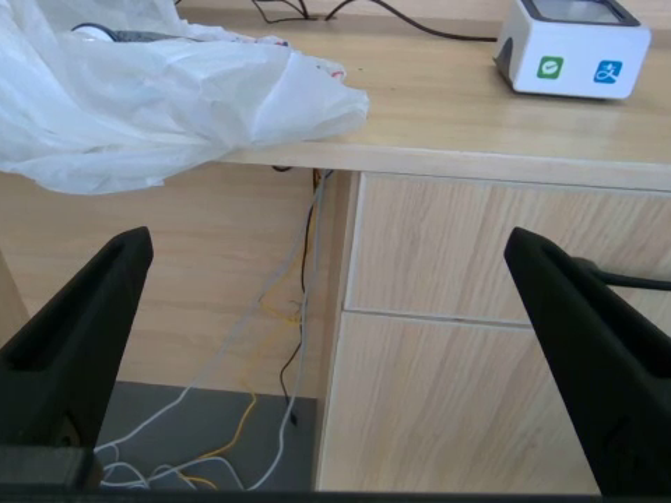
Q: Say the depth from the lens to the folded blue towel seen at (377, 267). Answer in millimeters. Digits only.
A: folded blue towel not visible
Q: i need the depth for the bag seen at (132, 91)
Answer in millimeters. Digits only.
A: 221
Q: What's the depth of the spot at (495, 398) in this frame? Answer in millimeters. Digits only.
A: 460
